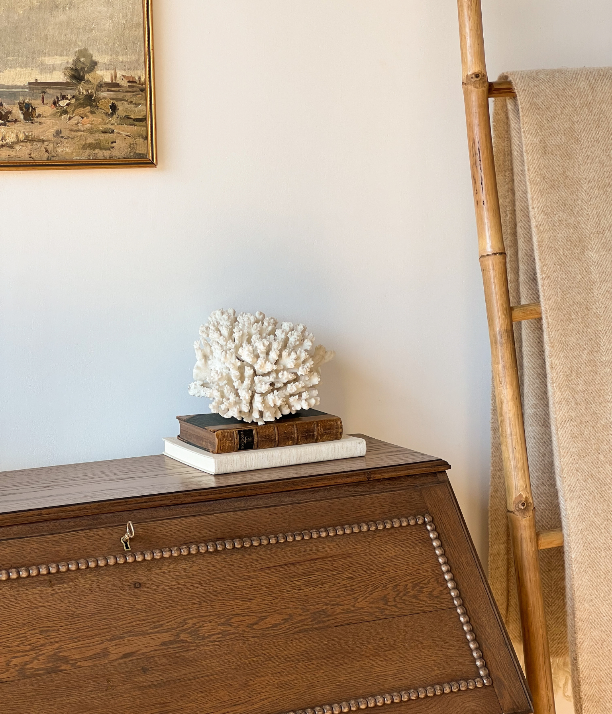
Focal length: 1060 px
Find the distance between the white book at (x=262, y=455) and the camera. Use meters. Just the number. -> 1.45
Find the distance between the antique leather-bound book at (x=257, y=435) and the camera. Use meters. Just the number. -> 1.46
Find the distance between the white coral specimen at (x=256, y=365) and the camera. Use meters. Just the number. -> 1.47
Which is of larger size, the white book at (x=262, y=455) or the antique leather-bound book at (x=257, y=435)? -> white book
Can I get the width of the white coral specimen at (x=256, y=365)? Use meters. Just the number. -> 0.17
